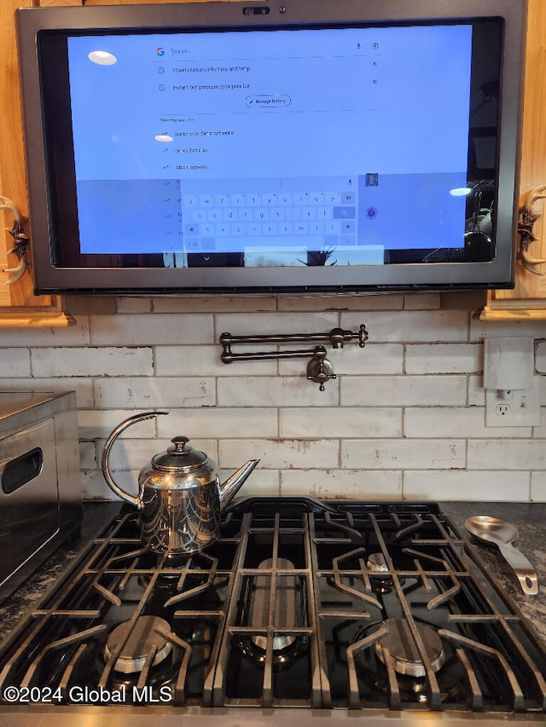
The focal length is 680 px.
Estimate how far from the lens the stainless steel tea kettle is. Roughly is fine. 129 centimetres
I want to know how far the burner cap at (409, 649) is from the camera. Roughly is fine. 105 centimetres
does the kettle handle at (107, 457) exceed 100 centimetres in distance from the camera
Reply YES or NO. YES
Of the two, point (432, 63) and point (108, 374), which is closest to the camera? point (432, 63)
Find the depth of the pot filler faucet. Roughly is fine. 152 centimetres
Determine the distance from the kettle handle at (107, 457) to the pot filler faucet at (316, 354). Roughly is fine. 50 centimetres
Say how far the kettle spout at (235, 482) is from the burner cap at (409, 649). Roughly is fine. 49 centimetres
